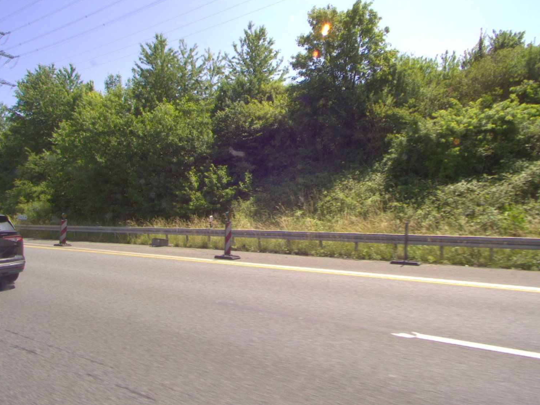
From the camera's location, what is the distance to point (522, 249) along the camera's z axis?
383 inches

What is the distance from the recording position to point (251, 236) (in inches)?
567

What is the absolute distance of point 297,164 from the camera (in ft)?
70.1

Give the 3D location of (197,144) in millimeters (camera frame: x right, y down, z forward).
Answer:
(-4312, -3331, 21308)

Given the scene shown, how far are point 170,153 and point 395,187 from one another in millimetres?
13147

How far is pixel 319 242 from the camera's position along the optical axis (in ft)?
42.5

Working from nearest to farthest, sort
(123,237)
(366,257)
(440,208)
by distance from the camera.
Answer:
(366,257) → (440,208) → (123,237)

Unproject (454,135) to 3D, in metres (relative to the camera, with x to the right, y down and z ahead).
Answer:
(8.13, -2.81, 15.68)

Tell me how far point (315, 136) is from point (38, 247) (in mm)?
16812

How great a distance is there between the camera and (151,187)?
21.2 metres

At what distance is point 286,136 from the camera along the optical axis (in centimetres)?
2277

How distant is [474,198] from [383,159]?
6133 mm

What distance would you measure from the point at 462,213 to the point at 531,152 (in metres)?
4.50

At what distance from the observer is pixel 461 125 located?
1601 cm

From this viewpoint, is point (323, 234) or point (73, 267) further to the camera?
point (323, 234)

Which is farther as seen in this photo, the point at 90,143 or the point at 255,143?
the point at 90,143

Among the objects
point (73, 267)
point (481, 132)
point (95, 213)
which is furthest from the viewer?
point (95, 213)

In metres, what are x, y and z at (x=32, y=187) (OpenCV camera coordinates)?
(-19.70, -1.20, 29.59)

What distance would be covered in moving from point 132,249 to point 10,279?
283 inches

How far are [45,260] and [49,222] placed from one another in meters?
14.3

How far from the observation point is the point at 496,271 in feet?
29.7

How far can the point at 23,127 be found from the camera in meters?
37.2

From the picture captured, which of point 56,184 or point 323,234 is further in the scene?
point 56,184
